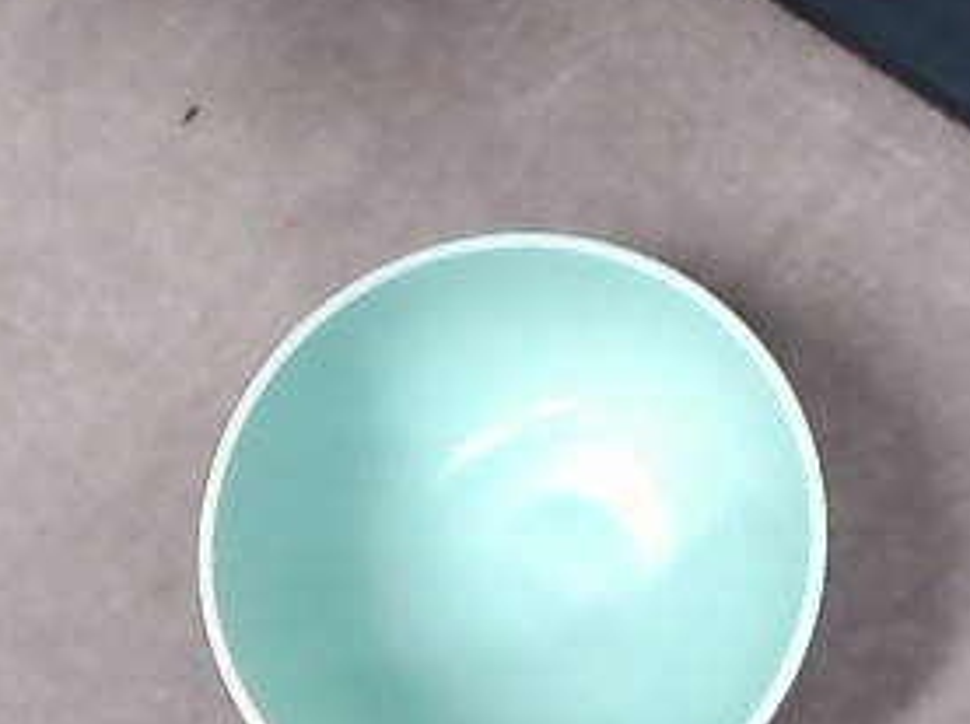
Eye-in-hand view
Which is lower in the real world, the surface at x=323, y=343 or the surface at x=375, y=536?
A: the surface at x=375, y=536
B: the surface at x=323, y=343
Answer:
A
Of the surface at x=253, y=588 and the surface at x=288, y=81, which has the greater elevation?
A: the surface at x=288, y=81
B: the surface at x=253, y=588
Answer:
B
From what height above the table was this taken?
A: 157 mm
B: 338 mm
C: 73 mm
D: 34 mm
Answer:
B
